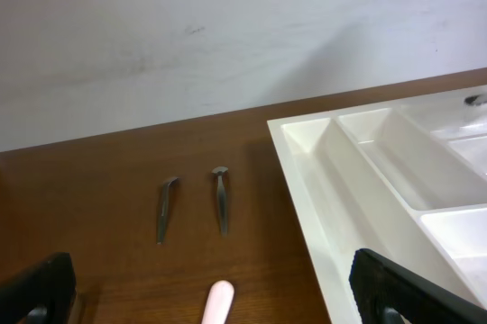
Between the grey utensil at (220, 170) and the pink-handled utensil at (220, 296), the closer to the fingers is the pink-handled utensil.
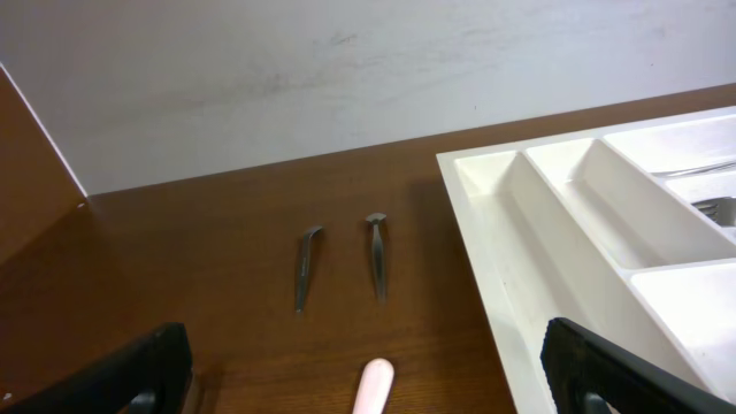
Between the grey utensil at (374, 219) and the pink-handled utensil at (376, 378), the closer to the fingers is the pink-handled utensil.
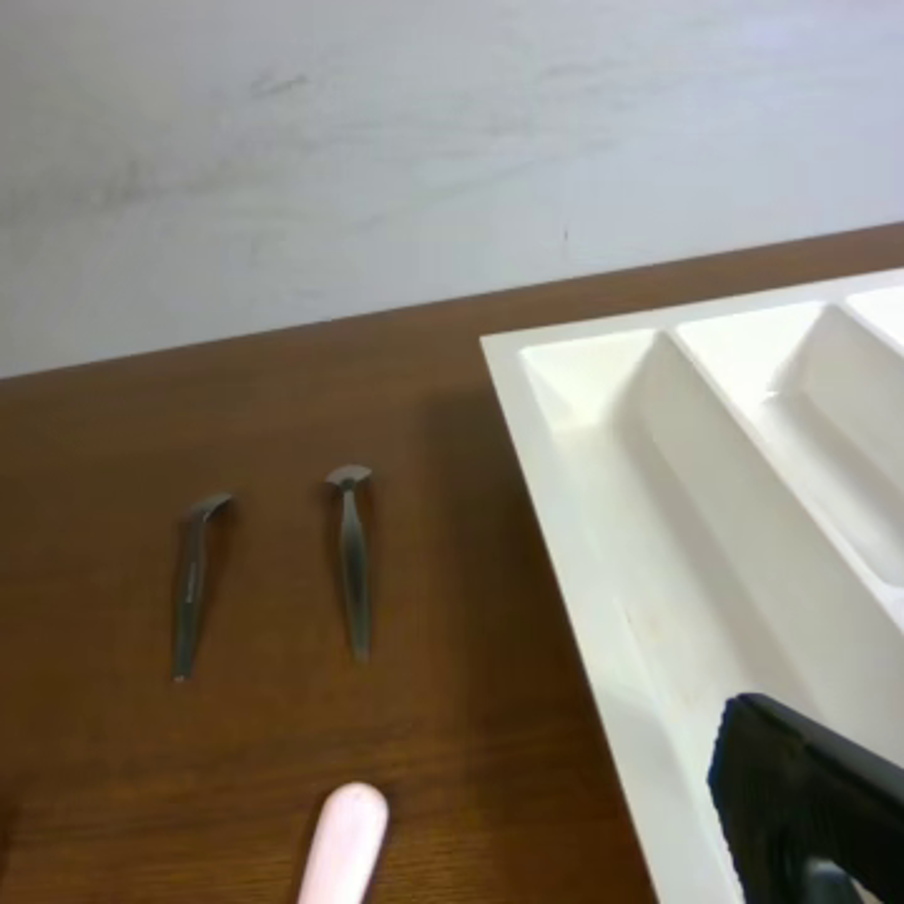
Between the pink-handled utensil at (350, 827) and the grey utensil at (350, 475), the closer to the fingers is the pink-handled utensil.
